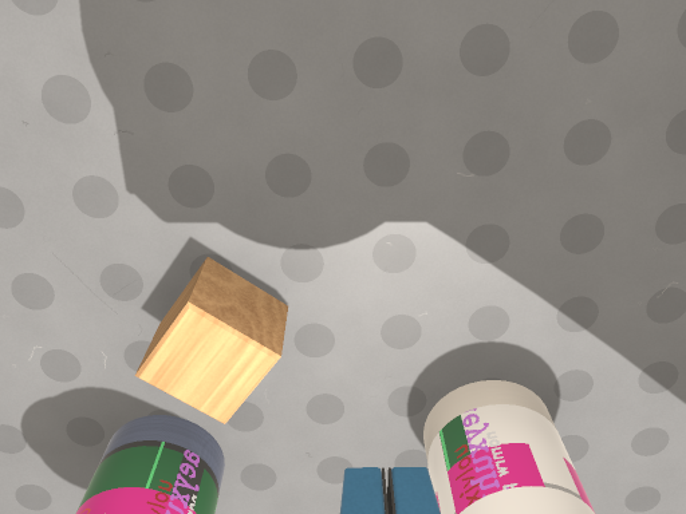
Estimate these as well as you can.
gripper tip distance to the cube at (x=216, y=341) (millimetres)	85
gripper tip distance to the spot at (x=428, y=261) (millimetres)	106
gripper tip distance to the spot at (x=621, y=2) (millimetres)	156
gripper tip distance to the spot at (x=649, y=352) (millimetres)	156
